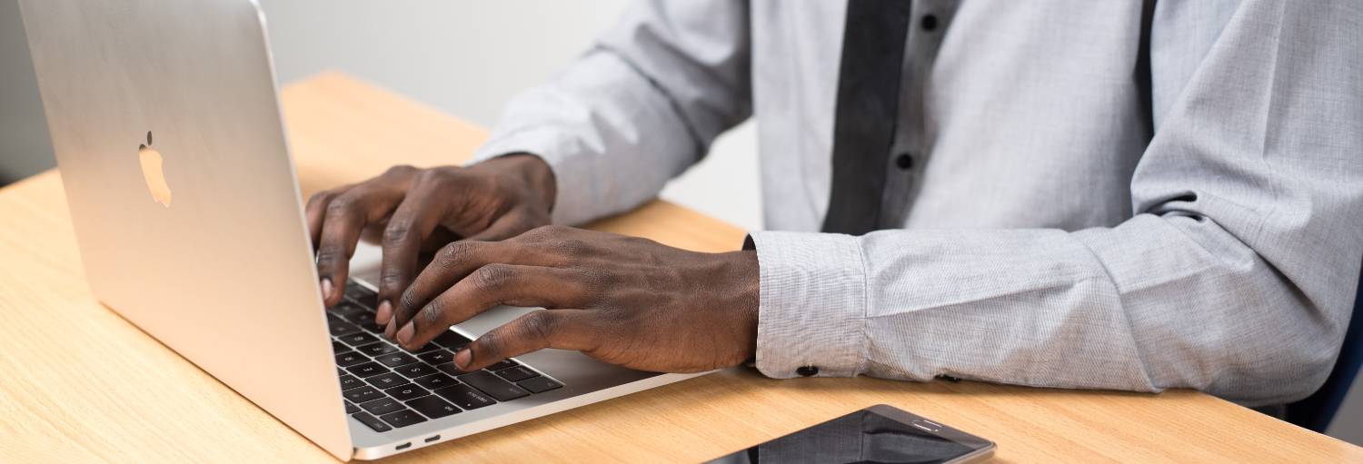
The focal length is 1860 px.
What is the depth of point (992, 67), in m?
1.168
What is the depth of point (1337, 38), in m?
0.994
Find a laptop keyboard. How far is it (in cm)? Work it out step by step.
Pixel: (414, 373)
Opposite edges: (333, 349), (559, 387)
Apparent span = √((559 - 333)² + (387 - 349)²) = 229 px
Actual span ≈ 11.5 cm
Distance from the camera = focal length · actual span / apparent span = 1860 · 11.5 / 229 = 93.4 cm
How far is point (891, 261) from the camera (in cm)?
98.1
